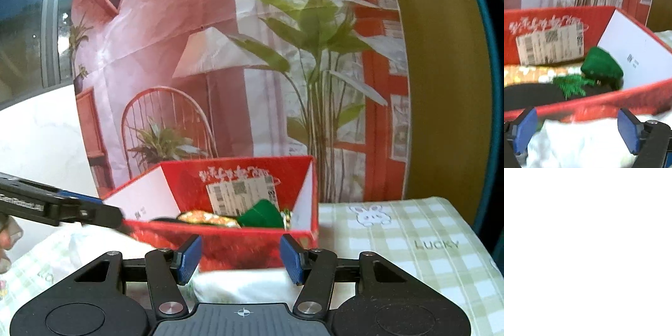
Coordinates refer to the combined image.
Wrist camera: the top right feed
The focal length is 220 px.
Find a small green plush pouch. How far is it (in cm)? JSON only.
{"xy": [602, 64], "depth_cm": 34.0}
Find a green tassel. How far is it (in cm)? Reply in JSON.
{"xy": [571, 85], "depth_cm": 29.4}
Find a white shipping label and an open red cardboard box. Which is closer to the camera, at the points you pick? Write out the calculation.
White shipping label: at (550, 45), depth ~ 40.0 cm
Open red cardboard box: at (639, 93), depth ~ 21.7 cm
Compare the depths: 21.7 < 40.0
Closer to the camera: open red cardboard box
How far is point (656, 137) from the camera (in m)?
0.08
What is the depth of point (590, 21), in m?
0.41
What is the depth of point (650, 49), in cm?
32.9
